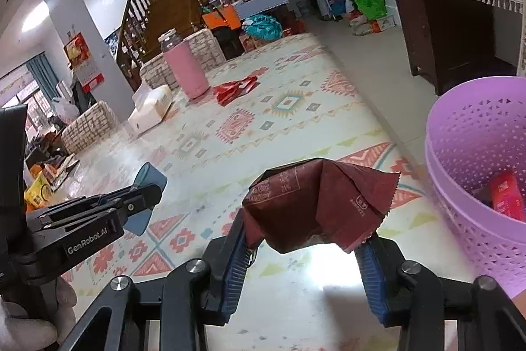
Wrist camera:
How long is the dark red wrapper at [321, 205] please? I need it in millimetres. 56 mm
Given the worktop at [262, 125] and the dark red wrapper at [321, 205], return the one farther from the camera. the worktop
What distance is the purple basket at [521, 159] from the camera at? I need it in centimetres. 26.9 cm
